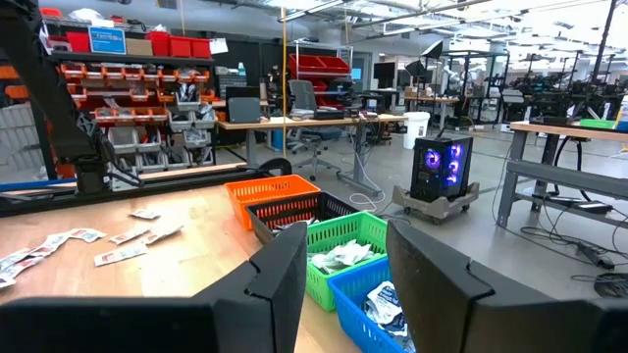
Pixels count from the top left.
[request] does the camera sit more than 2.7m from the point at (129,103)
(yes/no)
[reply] No
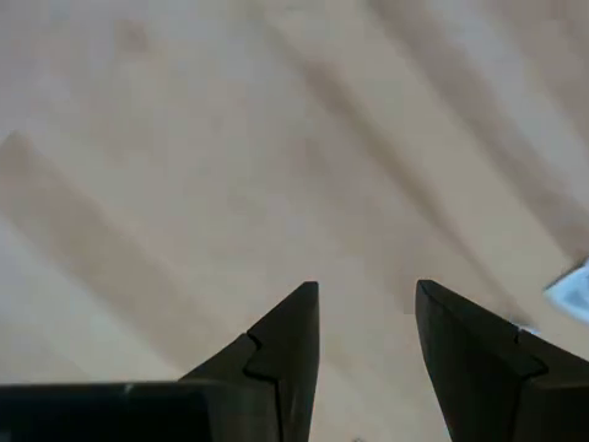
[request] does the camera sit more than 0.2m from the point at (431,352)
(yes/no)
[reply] No
